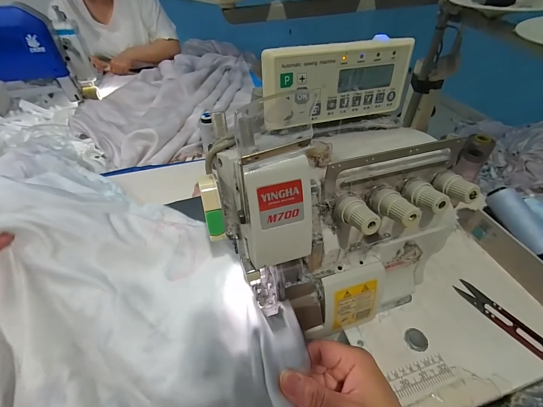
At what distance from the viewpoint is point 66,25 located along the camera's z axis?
2.521 feet

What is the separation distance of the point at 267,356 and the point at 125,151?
67.0 centimetres

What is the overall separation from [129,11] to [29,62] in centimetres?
58.5

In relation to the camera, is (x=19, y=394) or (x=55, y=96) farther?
(x=55, y=96)

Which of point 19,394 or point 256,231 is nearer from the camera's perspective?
point 256,231

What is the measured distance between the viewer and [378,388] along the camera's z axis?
8.62 inches

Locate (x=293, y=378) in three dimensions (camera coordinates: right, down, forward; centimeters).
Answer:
(1.8, 14.0, 21.5)

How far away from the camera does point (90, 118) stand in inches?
29.12

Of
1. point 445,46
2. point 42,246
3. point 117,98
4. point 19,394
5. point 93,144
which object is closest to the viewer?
point 19,394

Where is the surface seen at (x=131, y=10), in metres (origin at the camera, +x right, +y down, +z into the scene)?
(-0.575, -0.794, 1.102)

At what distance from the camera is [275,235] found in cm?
20.0

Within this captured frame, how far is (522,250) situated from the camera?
0.375 m

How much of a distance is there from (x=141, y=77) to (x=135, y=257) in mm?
990

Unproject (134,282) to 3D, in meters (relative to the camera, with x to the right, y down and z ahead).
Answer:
(-0.135, 0.078, 0.266)

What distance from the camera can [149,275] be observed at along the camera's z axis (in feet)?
0.891

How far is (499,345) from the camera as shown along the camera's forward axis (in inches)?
13.16

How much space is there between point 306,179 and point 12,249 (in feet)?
0.990

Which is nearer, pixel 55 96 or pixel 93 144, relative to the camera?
pixel 93 144

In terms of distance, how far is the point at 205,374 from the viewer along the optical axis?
0.701 feet

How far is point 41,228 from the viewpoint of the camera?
0.873ft

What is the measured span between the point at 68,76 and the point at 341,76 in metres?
0.859

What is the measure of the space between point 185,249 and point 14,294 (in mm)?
153

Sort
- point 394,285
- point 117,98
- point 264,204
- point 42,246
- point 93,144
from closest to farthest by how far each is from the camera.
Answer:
point 264,204 → point 42,246 → point 394,285 → point 93,144 → point 117,98
